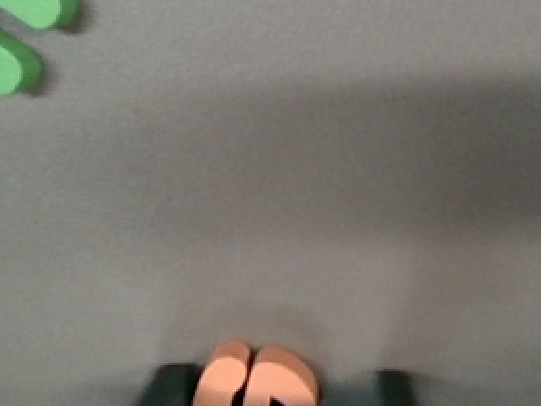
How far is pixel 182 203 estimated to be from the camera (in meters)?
0.151

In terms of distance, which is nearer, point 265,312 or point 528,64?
point 528,64

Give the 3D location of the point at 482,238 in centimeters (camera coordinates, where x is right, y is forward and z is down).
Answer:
(4.2, 14.6, 0.7)

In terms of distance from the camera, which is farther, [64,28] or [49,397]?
[49,397]

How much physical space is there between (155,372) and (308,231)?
4.5 cm

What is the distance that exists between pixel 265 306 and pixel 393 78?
5.3cm

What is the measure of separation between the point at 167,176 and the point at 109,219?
0.050ft

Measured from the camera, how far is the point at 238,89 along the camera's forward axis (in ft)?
0.470

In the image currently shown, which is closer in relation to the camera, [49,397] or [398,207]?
[398,207]

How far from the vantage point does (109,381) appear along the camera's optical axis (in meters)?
0.164

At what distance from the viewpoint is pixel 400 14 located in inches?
5.34

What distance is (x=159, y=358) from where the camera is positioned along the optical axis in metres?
0.161

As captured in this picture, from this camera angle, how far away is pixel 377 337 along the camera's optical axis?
0.154 meters

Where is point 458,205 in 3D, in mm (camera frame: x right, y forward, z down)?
(37, 144, 1)

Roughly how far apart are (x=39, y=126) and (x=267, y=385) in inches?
2.69

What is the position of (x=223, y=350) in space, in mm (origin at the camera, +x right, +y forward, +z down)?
(-9, 156, 30)

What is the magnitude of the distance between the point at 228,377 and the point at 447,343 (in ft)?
0.146

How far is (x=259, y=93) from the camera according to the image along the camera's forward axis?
0.143 metres

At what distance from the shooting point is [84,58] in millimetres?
146

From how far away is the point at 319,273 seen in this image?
15.2 cm
